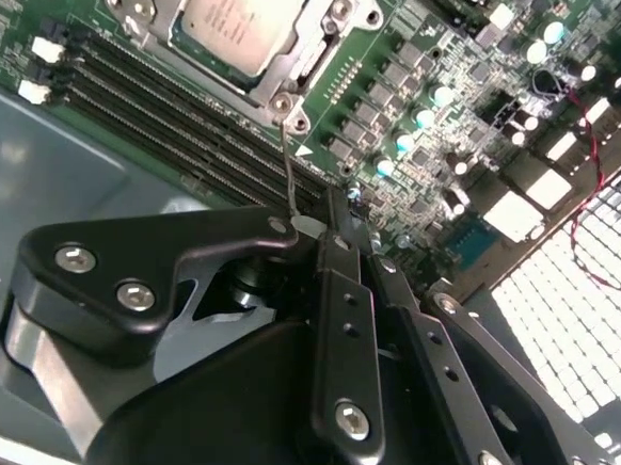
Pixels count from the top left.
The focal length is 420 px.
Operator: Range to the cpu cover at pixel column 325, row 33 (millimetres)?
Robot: 182 millimetres.
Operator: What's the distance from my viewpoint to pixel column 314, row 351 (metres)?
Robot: 0.076 metres.
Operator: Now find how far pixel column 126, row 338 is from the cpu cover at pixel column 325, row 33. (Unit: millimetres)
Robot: 158 millimetres.
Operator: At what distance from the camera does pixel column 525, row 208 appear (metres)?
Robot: 0.190 metres.
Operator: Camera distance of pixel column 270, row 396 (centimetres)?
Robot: 7.0 centimetres.
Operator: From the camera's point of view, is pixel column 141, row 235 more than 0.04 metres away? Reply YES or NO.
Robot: YES.
